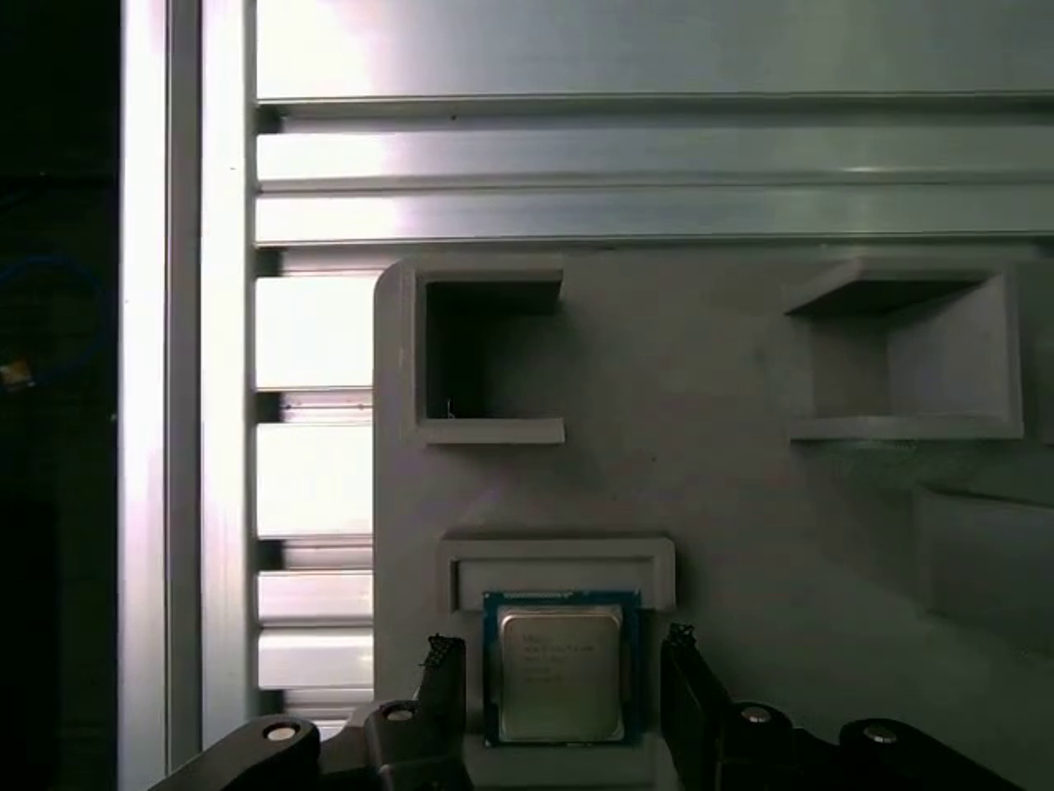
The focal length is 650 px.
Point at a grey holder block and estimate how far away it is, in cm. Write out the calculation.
Pixel: (913, 355)
Opposite edges: (806, 350), (1018, 350)
Size in pixels = 1018 − 806 = 212 px
True size ≈ 4.8 cm
Distance = focal length × true size / size in pixels = 650 × 4.8 / 212 = 14.7 cm
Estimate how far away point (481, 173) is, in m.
0.180
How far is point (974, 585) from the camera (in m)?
0.151
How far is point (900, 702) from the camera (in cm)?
16.8
